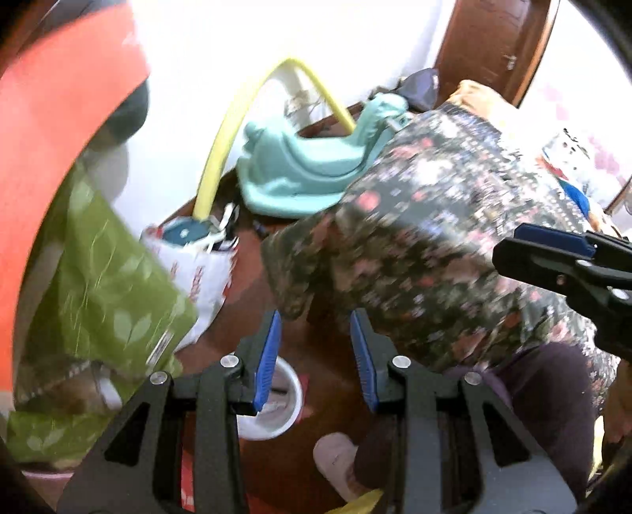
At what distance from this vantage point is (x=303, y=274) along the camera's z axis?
359 millimetres

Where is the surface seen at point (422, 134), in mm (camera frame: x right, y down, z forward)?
(212, -240, 407)

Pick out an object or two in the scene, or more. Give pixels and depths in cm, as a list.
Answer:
- white bin (277, 407): 52.1 cm
- brown floor (253, 308): 68.5 cm
- dark flowered cover (435, 257): 26.4 cm
- green leaf-print cloth (111, 301): 16.4 cm

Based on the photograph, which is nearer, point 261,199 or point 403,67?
point 261,199

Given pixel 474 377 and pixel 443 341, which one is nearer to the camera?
pixel 474 377

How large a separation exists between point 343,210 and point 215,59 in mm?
629

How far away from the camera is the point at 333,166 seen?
0.772 metres

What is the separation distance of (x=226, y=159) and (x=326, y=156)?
338 millimetres

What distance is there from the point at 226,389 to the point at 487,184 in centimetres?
51.0

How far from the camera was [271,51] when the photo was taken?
591mm

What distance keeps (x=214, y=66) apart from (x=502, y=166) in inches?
32.44

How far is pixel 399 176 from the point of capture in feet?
1.020

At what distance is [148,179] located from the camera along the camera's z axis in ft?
1.828

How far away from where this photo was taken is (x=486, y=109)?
493 mm

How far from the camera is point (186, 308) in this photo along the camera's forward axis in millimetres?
303

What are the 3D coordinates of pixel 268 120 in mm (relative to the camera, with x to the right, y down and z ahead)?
(-138, -387, 616)

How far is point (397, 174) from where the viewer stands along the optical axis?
12.28 inches

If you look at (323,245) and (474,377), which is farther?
(323,245)
